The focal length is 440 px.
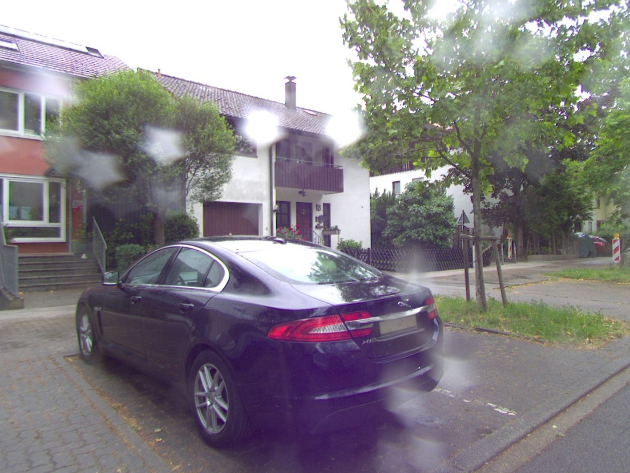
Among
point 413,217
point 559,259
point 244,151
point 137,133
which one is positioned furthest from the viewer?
point 559,259

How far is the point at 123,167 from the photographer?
1249 cm

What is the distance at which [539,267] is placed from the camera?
19525mm

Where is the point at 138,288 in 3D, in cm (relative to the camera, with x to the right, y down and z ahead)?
(-184, 52, 463)

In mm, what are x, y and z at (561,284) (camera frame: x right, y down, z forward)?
(7446, 1387, 13255)

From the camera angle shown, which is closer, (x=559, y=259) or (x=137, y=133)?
(x=137, y=133)

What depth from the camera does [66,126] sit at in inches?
410

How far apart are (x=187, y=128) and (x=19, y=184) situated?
632 centimetres

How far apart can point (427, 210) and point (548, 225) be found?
9.63 metres

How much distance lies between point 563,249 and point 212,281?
94.0 feet

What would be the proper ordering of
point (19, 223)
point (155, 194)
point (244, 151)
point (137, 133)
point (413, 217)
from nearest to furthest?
point (137, 133)
point (155, 194)
point (19, 223)
point (244, 151)
point (413, 217)

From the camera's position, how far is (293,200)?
64.6 feet

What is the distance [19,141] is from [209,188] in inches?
264

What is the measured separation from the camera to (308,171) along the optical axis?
60.6 ft

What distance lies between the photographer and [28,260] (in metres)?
12.1

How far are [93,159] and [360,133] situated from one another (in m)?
8.28

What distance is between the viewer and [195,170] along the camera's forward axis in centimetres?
1264

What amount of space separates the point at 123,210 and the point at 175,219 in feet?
6.05

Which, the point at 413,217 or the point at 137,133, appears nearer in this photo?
the point at 137,133

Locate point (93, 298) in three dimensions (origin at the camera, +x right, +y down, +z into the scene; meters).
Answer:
(-2.55, 0.68, 5.13)

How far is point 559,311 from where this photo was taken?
7489 mm

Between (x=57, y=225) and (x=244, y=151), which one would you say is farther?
(x=244, y=151)

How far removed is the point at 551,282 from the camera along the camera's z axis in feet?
45.6
